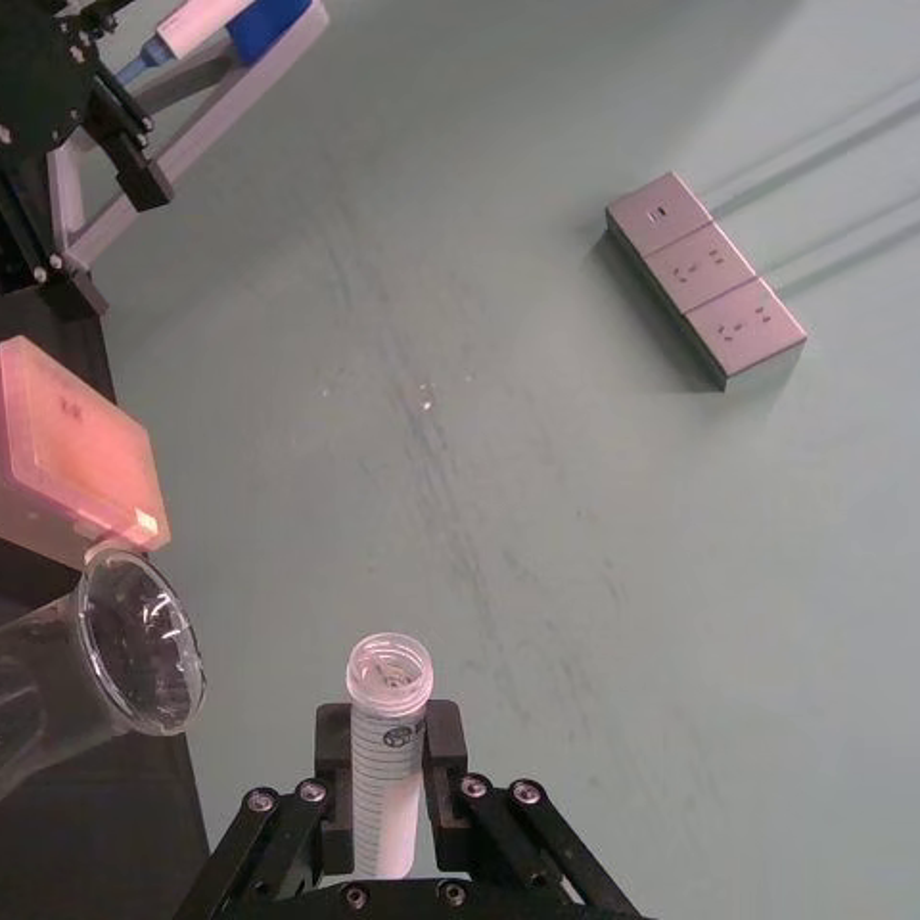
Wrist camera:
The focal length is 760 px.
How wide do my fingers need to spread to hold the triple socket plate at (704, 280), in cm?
Roughly 8.9 cm
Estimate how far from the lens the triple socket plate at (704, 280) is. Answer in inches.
Roughly 31.4 in
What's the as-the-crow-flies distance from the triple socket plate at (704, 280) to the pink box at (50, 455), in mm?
Roughly 706 mm
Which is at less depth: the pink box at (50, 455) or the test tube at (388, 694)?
The test tube
